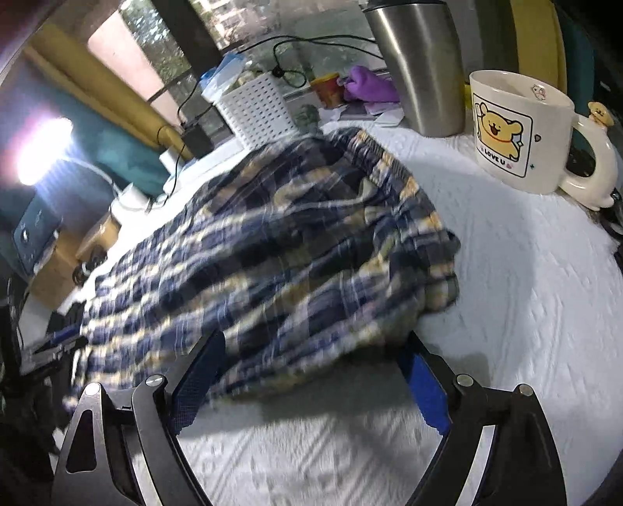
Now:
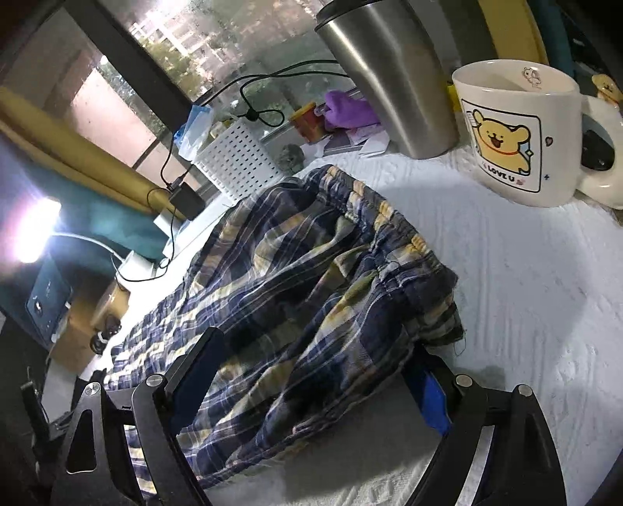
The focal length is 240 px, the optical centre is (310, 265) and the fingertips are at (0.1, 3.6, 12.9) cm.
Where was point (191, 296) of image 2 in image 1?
[196, 222]
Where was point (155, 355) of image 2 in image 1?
[148, 278]
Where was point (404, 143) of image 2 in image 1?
[416, 121]
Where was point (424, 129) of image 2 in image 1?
[437, 113]
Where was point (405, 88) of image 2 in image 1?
[428, 77]
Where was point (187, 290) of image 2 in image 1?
[192, 216]
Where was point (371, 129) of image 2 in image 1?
[387, 105]
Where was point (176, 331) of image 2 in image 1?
[176, 252]
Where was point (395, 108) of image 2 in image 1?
[415, 92]
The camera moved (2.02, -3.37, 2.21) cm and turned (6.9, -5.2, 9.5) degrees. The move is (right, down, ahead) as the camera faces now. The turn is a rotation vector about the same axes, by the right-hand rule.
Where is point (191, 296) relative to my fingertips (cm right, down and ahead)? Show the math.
Same point in image 1: (196, 222)
Lens distortion: too large to triangulate
Estimated depth ~ 22.6 cm
Right of the camera ~ -12.3 cm
Down from the camera ~ 3.3 cm
Offset = (right, down, depth) - fingertips = (-12.3, 3.3, 22.6) - (0.1, 3.6, 12.9) = (-12.4, -0.3, 9.7) cm
Between the fingers? no
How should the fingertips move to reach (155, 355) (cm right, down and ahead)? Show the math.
Same point in image 1: (148, 278)
Lens distortion: too large to triangulate
Estimated depth ~ 21.7 cm
Right of the camera ~ -17.5 cm
Down from the camera ~ 10.3 cm
Offset = (right, down, depth) - fingertips = (-17.5, 10.3, 21.7) - (0.1, 3.6, 12.9) = (-17.6, 6.7, 8.8) cm
Between the fingers? no
